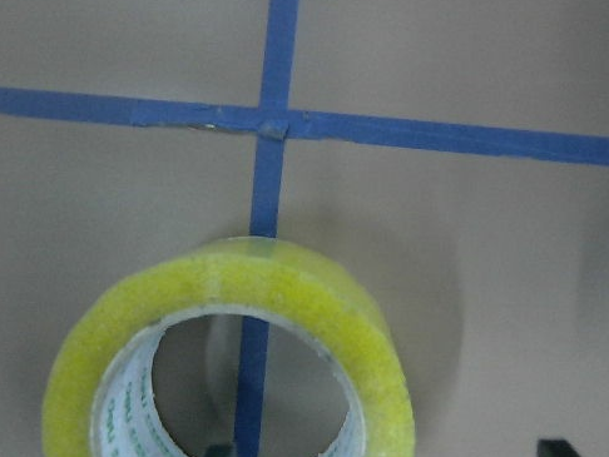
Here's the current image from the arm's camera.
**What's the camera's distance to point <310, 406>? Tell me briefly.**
The depth is 0.216 m.

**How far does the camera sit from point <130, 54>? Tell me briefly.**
0.210 m, roughly.

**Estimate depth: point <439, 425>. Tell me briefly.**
Looks like 0.213 m.

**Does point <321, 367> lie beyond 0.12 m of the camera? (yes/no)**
Yes

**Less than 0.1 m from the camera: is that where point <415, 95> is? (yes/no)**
No

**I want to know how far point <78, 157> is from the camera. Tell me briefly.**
The camera is 0.215 m from point <78, 157>.

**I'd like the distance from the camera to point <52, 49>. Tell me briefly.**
Somewhere near 0.212 m.

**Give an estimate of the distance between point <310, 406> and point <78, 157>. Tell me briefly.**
~0.124 m

